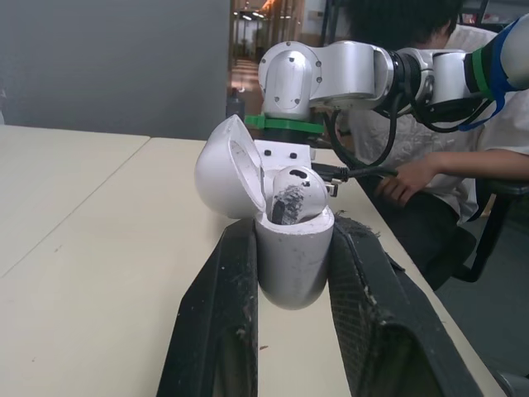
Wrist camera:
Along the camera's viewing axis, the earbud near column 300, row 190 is 8 cm out.
